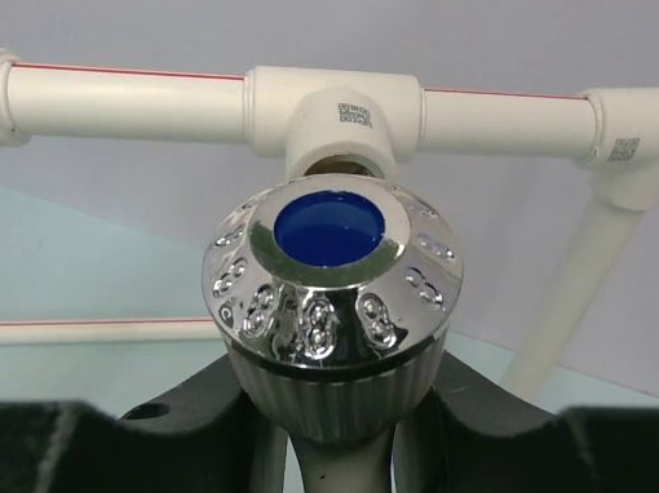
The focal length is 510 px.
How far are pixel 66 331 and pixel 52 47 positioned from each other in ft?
1.012

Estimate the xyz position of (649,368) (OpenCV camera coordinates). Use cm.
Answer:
(34.8, 13.3, 53.2)

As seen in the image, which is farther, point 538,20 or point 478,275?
point 478,275

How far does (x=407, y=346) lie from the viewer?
0.231 feet

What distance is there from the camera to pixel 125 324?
1.929 feet

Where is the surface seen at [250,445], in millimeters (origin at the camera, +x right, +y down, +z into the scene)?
(-15, 37, 93)

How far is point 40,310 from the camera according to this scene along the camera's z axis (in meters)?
0.597

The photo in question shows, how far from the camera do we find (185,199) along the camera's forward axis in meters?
0.618

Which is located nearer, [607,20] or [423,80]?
[607,20]

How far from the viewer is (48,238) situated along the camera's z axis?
2.245 feet

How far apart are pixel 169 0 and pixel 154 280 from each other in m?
0.334

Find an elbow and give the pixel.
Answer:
[641, 141]

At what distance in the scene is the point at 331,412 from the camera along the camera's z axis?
7.6 cm

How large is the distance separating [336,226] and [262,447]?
5.3 centimetres

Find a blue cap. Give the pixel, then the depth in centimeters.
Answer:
(330, 230), 8.0 centimeters

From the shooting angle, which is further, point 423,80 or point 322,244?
point 423,80

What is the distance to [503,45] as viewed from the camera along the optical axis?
386mm

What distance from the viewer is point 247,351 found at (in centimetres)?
7.1
